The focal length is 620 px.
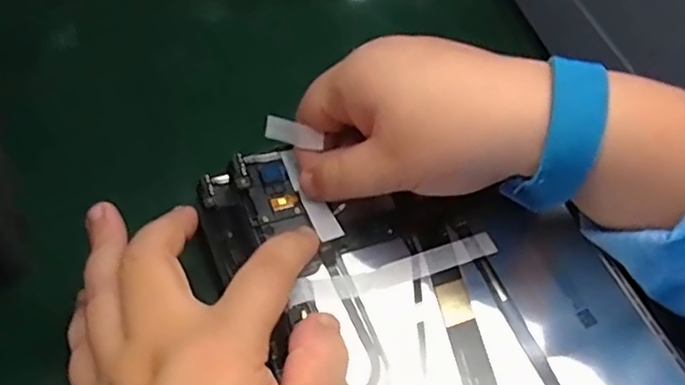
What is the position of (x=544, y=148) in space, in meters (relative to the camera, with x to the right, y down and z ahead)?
(0.069, -0.015, 0.214)

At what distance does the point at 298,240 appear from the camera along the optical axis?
244 millimetres

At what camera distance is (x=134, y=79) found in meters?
0.38

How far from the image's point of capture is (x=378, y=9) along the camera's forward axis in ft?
1.40

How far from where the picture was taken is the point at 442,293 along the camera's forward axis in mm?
256

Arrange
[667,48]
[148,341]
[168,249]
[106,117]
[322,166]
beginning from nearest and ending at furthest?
[148,341]
[168,249]
[322,166]
[667,48]
[106,117]

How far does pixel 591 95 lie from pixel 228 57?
25.0 centimetres

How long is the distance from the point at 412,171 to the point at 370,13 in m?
0.23

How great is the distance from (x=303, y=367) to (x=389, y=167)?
0.08 metres

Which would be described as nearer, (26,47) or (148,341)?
(148,341)

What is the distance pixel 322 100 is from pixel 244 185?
0.05m

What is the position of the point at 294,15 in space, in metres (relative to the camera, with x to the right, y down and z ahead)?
(-0.033, -0.120, 0.423)

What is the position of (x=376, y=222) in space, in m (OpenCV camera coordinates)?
(0.015, 0.013, 0.268)

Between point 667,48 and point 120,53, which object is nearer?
point 667,48

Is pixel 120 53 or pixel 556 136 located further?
pixel 120 53

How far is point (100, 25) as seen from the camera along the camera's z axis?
391 millimetres

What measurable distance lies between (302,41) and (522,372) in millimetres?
259

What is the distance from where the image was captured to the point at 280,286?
22.4cm

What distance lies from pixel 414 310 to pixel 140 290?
10.6 centimetres

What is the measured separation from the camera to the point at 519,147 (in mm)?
215

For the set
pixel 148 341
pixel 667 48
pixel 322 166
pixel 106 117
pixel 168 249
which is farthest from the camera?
pixel 106 117

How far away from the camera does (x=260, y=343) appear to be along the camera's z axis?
20.9 cm

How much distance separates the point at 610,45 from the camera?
0.35 m
